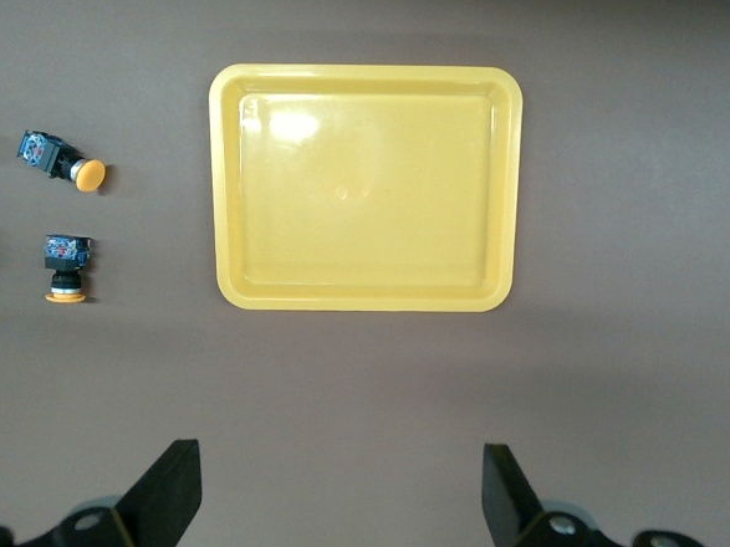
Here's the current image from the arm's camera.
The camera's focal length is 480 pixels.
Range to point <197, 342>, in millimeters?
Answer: roughly 588 mm
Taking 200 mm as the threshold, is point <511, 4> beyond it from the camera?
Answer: yes
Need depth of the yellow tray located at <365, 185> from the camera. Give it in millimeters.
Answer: roughly 553 mm
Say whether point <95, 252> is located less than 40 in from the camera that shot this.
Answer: yes
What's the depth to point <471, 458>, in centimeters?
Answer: roughly 59.9 cm
